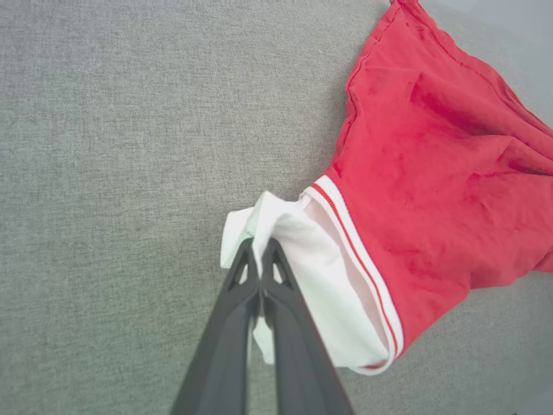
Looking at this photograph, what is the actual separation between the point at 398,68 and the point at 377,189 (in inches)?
4.11

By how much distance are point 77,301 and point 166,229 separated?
0.051 meters

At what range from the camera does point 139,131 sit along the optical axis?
0.509ft

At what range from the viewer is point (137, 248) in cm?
13.8

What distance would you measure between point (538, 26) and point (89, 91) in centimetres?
64.2

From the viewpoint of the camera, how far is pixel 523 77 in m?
0.328

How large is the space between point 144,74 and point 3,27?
92mm

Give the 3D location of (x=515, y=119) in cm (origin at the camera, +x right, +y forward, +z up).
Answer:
(21.2, 24.8, 7.8)

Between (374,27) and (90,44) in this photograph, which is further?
(374,27)

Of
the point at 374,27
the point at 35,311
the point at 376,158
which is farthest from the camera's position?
the point at 374,27

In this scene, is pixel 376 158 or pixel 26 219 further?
pixel 376 158

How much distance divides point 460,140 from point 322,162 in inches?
5.20

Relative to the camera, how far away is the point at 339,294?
113 mm

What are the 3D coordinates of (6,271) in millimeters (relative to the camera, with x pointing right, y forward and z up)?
(-123, 119, -29)

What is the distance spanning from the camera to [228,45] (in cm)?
19.4

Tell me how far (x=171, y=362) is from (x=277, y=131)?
141mm

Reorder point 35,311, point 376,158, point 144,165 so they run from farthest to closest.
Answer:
point 376,158, point 144,165, point 35,311

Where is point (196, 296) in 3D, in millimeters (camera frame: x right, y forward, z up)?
(-41, 141, -45)

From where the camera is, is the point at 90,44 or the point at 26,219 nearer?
the point at 26,219

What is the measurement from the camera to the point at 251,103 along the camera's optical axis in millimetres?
182

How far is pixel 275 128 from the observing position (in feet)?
0.594

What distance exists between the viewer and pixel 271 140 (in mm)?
178

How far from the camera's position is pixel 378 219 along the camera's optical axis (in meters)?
0.171
